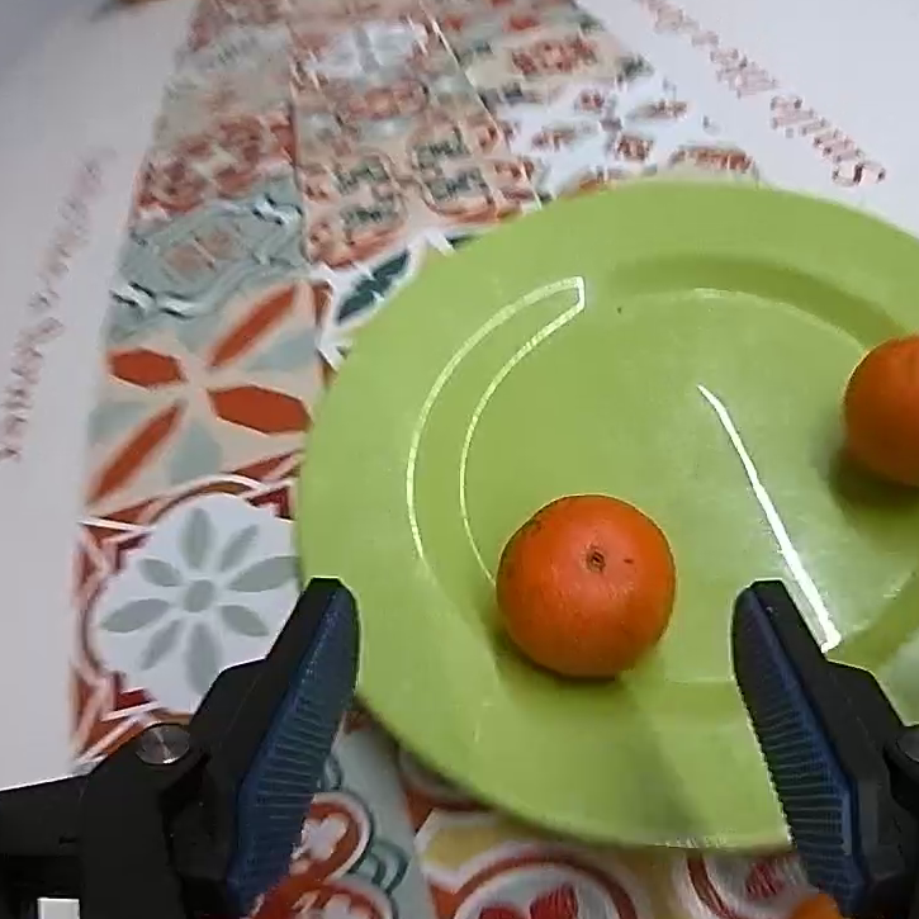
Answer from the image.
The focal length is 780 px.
Tell me if the orange near <586, 578> would slide into a 2.9 centimeters opening without touching the sides. Answer yes or no.
no
Say the depth of the orange near <586, 578>.
16.1 centimeters
I want to know how far the green plate is from the camera.
24.5 centimeters
